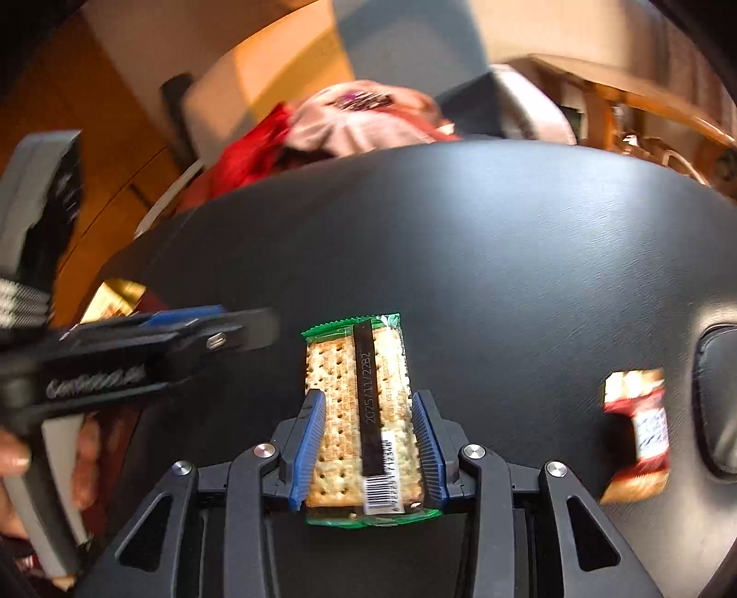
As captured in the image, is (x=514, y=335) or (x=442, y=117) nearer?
(x=514, y=335)

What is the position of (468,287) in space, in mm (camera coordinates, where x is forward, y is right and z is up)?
(156, 58, 20)

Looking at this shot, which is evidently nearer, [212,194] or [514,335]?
[514,335]

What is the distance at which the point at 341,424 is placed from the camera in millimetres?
114

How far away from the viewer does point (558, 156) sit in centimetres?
19.2

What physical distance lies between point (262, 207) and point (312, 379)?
255 millimetres

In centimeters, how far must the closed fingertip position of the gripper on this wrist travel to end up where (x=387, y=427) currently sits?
2.3

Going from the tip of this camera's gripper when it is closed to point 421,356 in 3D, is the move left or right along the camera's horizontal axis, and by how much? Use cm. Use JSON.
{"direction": "right", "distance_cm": 2.7}

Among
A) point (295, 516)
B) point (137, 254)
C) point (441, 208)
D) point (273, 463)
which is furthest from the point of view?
point (137, 254)

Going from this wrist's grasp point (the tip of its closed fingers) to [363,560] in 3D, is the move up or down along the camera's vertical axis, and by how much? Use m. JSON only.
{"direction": "down", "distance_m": 0.075}

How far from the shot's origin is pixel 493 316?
5.60 inches

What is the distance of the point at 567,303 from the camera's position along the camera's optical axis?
12.9 cm

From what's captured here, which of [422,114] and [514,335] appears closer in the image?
[514,335]

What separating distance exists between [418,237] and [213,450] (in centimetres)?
20.3

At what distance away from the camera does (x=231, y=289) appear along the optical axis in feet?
0.77

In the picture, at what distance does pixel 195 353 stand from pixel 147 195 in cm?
160.9

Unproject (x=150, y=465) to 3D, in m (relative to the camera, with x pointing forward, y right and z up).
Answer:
(0.163, -0.183, -0.121)

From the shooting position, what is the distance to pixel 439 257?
0.17 metres

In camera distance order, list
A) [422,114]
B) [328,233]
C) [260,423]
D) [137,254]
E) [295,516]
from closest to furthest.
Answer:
1. [295,516]
2. [260,423]
3. [328,233]
4. [137,254]
5. [422,114]

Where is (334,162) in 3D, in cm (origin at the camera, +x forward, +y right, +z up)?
(30.5, -4.0, 19.5)

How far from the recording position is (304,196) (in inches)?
10.97

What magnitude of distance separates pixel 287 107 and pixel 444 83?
1.411ft

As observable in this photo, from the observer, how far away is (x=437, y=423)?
0.09 m

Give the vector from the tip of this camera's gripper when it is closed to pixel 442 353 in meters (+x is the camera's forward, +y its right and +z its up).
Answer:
(0.012, 0.037, 0.020)

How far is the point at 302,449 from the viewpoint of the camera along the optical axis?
79 mm

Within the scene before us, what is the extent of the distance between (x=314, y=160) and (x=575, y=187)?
1.320ft

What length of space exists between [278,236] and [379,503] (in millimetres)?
237
